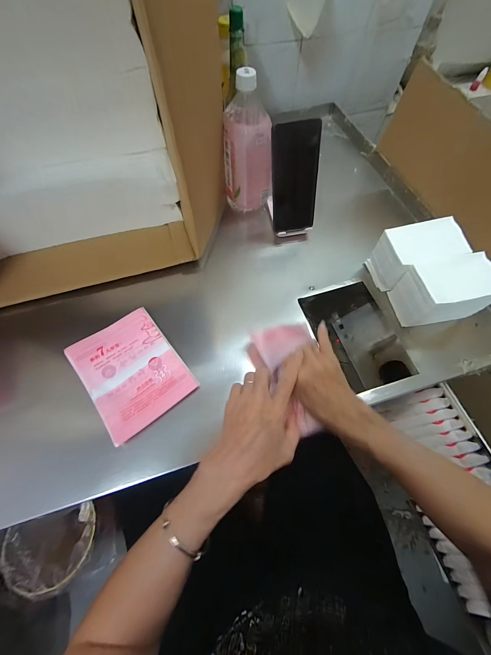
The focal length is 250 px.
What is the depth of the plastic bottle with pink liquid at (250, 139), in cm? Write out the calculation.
Opposite edges: (246, 66), (245, 213)
Physical size ≈ 26.3 cm
Size in pixels = √((246 − 245)² + (213 − 66)²) = 147 px
Distance = focal length × physical size ÷ size in pixels = 250 × 26.3 ÷ 147 = 44.7 cm
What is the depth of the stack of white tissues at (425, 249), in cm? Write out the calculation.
Opposite edges: (367, 270), (459, 227)
Physical size ≈ 16.2 cm
Size in pixels = √((459 − 367)² + (270 − 227)²) = 102 px
Distance = focal length × physical size ÷ size in pixels = 250 × 16.2 ÷ 102 = 39.7 cm
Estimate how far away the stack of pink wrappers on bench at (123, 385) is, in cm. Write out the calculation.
Opposite edges: (108, 326), (158, 418)
Physical size ≈ 15.1 cm
Size in pixels = √((158 − 108)² + (418 − 326)²) = 105 px
Distance = focal length × physical size ÷ size in pixels = 250 × 15.1 ÷ 105 = 36.0 cm
